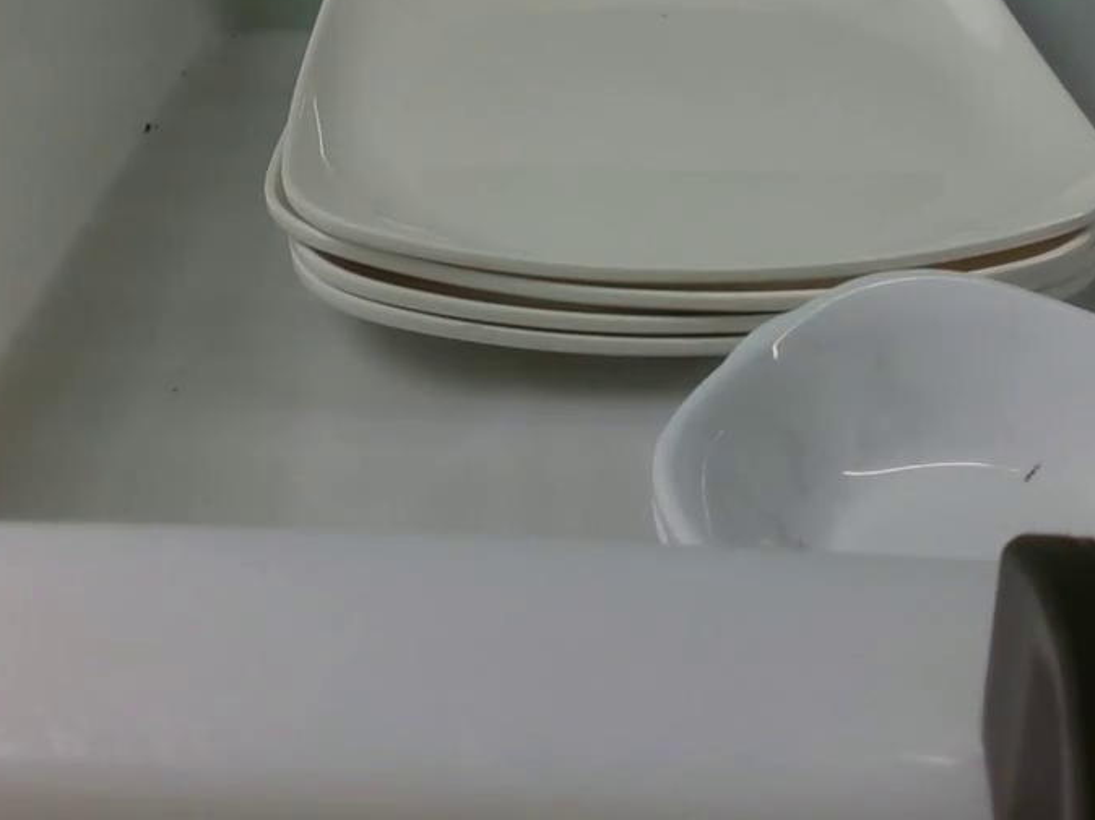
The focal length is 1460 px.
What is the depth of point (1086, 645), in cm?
9.6
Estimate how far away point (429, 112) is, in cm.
46.2
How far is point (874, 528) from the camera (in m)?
0.293
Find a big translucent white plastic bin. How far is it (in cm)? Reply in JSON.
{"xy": [553, 643], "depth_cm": 13.1}
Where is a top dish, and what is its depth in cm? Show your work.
Location: (694, 106)
Edges: (293, 108), (1070, 97)
Span in pixels = √((1070 - 293)² + (108 - 97)²) = 777 px
Actual span ≈ 23.4 cm
Depth = focal length × actual span / span in pixels = 1460 × 23.4 / 777 = 44.0 cm
